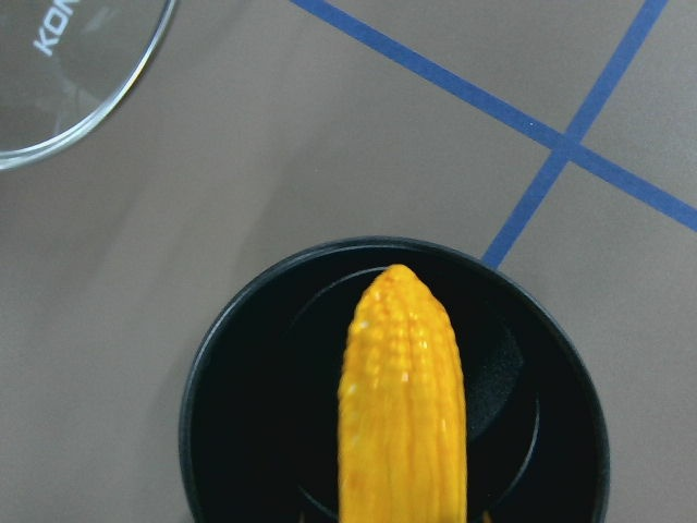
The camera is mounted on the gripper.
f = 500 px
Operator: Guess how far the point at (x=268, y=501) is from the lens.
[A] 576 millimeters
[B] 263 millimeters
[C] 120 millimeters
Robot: [B]
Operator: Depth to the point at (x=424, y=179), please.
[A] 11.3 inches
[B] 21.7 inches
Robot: [A]
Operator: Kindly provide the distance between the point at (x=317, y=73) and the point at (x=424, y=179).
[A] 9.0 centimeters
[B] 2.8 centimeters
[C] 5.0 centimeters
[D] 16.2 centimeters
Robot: [A]
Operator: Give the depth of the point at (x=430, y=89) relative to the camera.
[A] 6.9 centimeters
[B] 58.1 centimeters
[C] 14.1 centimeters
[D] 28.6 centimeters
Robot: [D]
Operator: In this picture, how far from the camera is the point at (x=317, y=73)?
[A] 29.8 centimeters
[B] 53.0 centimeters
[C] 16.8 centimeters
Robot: [A]
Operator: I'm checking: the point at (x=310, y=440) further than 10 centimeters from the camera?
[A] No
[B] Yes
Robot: [B]
